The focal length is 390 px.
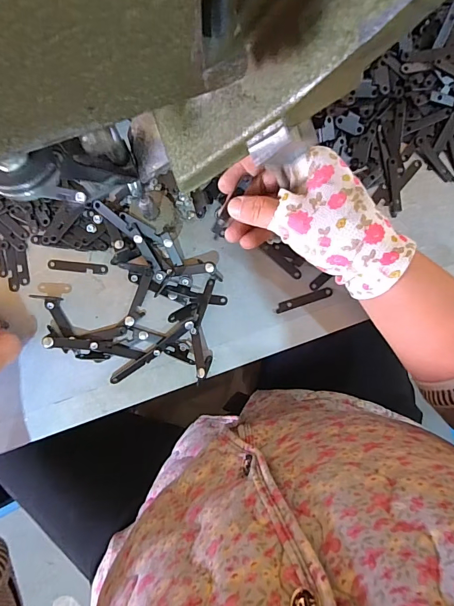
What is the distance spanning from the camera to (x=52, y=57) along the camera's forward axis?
0.085 m

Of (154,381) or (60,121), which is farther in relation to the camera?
(154,381)

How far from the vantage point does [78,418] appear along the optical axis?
346 mm

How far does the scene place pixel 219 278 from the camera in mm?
351

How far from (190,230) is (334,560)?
0.266 metres

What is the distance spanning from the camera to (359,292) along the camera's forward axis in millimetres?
284

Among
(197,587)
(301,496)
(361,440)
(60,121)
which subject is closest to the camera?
(60,121)

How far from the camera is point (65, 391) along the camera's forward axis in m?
0.346

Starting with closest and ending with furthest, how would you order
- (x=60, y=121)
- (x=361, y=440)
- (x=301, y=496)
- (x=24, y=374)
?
(x=60, y=121)
(x=301, y=496)
(x=361, y=440)
(x=24, y=374)

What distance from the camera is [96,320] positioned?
13.68 inches

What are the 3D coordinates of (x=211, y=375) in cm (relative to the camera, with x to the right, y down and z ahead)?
(-1.4, 6.5, 35.1)

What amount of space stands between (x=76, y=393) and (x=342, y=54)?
32.3 cm

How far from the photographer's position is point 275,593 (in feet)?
0.667

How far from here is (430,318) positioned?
27.3cm

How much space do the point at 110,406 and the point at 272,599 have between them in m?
0.202

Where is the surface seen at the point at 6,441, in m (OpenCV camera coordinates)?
(-0.192, 0.121, 0.340)

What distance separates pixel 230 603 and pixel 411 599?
0.088 metres

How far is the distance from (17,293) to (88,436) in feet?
0.739

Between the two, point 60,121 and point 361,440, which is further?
point 361,440

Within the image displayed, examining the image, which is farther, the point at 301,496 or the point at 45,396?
the point at 45,396

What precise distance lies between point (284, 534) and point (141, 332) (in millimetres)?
196

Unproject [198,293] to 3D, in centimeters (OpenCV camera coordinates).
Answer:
(-2.5, -0.8, 35.0)

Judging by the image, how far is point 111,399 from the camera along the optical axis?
1.136ft
